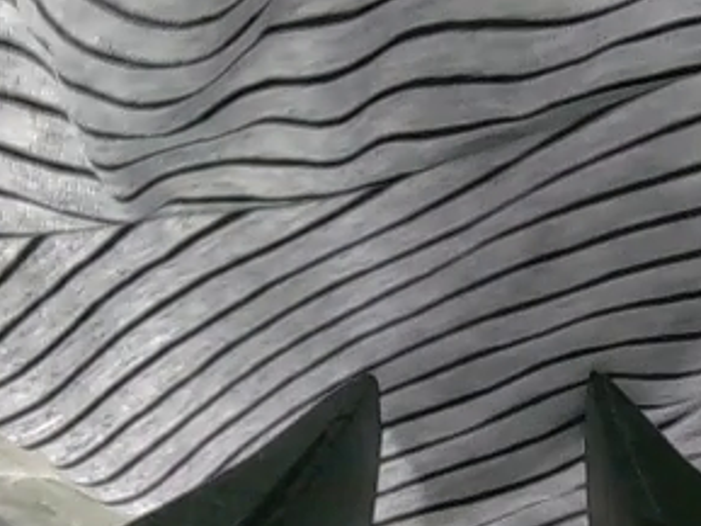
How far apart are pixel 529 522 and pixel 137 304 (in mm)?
78

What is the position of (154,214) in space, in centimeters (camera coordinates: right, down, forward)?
(-2.8, -0.7, 14.4)

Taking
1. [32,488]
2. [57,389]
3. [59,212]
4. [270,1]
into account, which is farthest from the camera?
[32,488]

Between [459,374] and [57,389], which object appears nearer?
[459,374]

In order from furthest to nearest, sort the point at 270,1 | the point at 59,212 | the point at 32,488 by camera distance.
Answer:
the point at 32,488 > the point at 59,212 > the point at 270,1

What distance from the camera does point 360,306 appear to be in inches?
5.77

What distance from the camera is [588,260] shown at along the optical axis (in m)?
0.132

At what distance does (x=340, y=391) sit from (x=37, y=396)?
0.062 metres

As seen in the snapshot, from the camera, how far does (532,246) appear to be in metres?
0.133

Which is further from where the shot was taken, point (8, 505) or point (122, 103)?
point (8, 505)

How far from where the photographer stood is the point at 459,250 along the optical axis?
0.136 metres

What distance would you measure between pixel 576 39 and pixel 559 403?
2.43 inches

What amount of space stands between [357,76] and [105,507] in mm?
116

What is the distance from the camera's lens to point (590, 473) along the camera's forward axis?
0.138 metres

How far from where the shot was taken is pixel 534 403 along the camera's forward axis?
150 millimetres

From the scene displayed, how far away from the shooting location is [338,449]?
11.7cm

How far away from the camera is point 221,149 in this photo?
13.4 centimetres

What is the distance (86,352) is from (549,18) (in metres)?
0.095

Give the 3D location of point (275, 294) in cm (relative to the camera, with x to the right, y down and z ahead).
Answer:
(-1.1, 0.5, 14.9)

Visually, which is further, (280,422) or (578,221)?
(280,422)

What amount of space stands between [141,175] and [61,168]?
1.1cm

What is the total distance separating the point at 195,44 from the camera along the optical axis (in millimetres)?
122

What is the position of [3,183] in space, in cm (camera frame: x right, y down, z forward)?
(-4.8, -1.1, 14.5)
